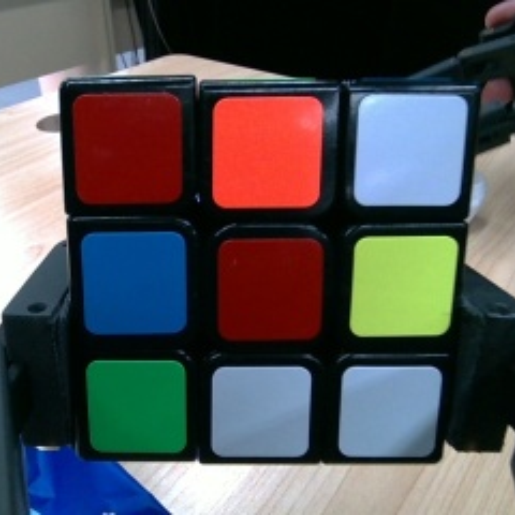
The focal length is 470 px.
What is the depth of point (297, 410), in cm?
7.4
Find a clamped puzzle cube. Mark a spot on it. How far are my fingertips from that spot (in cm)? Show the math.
Where the fingertips would meet: pixel (236, 265), depth ≈ 11.2 cm
Clamped puzzle cube: pixel (269, 194), depth ≈ 6.8 cm
Ahead = object depth - fingertip depth = 6.8 - 11.2 = -4.4 cm
Right of the fingertips ≈ 0.1 cm
Down from the fingertips ≈ -1.1 cm
Distance = √(ahead² + right² + down²) = √((-4.4)² + 0.1² + (-1.1)²) = 4.5 cm
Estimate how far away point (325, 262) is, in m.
0.069
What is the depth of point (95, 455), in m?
0.077
